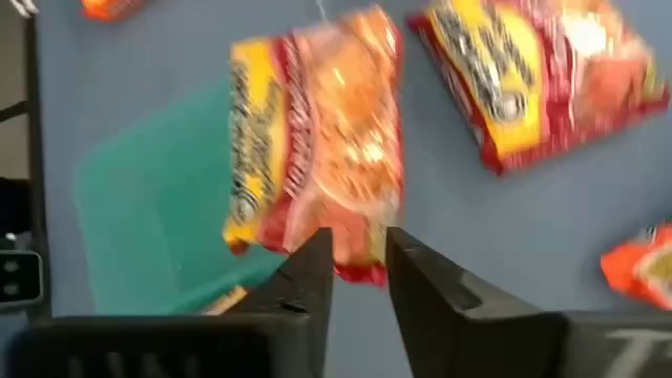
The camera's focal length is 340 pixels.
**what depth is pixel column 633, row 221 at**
About 21 centimetres.

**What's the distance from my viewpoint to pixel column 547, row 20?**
About 22 centimetres.

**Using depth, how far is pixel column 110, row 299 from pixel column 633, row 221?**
About 38 centimetres.

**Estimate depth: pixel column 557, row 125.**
About 21 centimetres.

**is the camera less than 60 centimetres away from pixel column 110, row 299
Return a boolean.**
True

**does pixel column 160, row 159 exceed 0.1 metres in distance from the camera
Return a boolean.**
True

